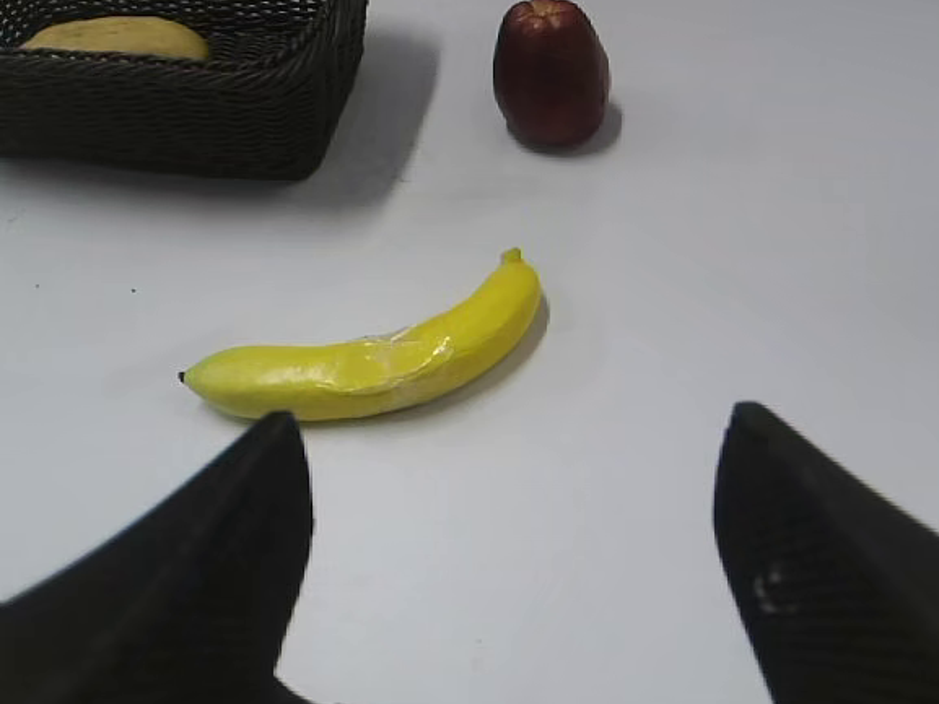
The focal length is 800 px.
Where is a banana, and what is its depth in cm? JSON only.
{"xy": [376, 355], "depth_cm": 36.5}
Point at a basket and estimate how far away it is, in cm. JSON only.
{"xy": [197, 109], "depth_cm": 42.7}
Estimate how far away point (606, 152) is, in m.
0.491
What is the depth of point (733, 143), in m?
0.483
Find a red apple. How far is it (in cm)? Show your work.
Location: (552, 70)
Opposite edges: (493, 75), (609, 75)
Apparent size = 609 - 493 = 116 px
True size ≈ 6.8 cm
Distance from the camera = focal length * true size / apparent size = 800 * 6.8 / 116 = 46.9 cm
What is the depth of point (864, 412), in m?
0.361
